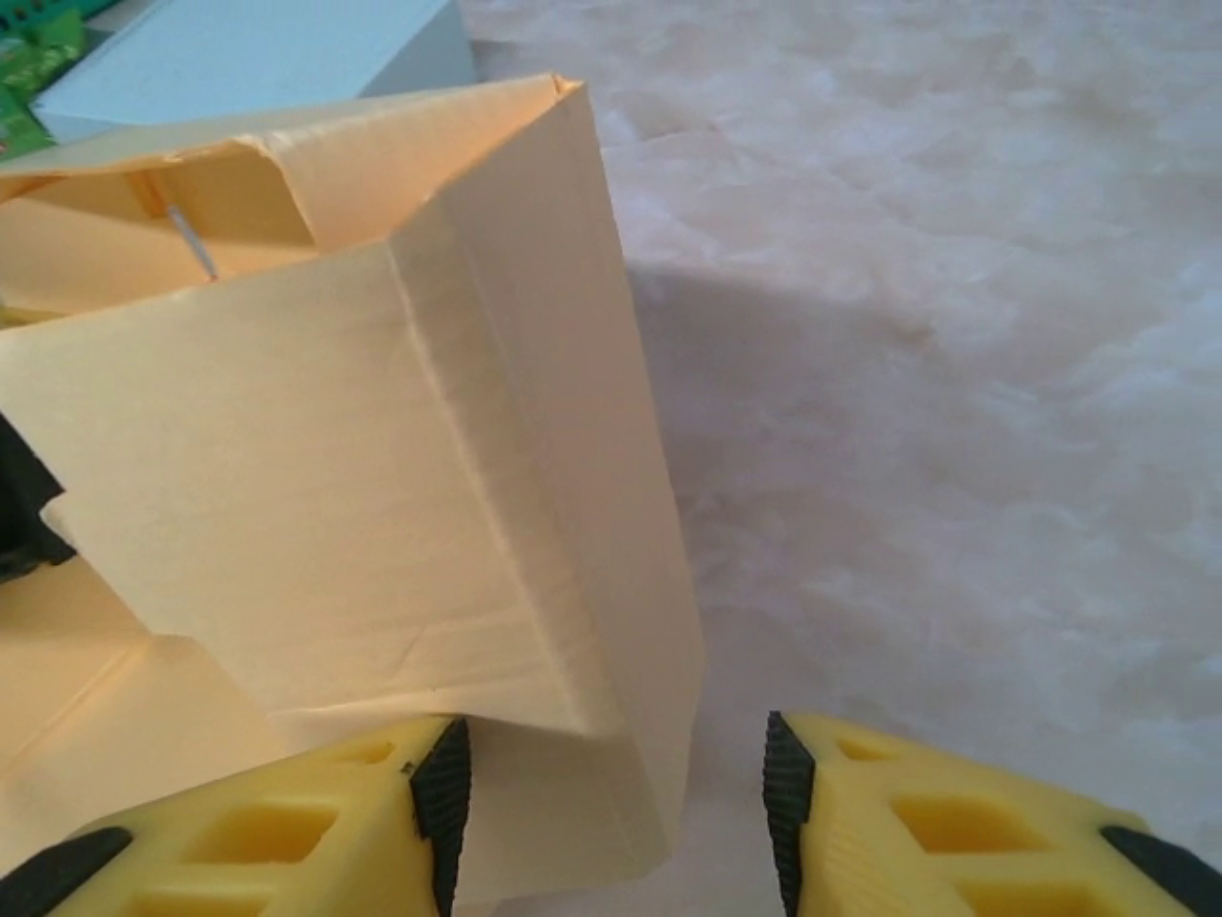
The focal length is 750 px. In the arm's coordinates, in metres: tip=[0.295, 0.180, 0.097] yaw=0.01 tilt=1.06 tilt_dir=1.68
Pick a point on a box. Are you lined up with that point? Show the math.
Box: at (384, 480)
Going straight down, the gripper lands at: (616, 751)
Error right in the image: about -0.016 m
Error up in the image: about 0.016 m
Image right, in the arm's axes = (cos(yaw), sin(yaw)) = (cos(0.01), sin(0.01)) = (1.000, 0.010)
Image up, in the arm's axes = (-sin(yaw), cos(yaw)) = (-0.010, 1.000)
Move = error right * image right + error up * image up = -0.016 * (1.000, 0.010) + 0.016 * (-0.010, 1.000) = (-0.016, 0.016) m
Goal = tip + move = (0.295, 0.180) + (-0.016, 0.016) = (0.279, 0.196) m
Distance to move = sqrt((-0.016)^2 + 0.016^2) = 0.023 m
Lined up (within 0.02 m)? 0.023 >= 0.02, so no
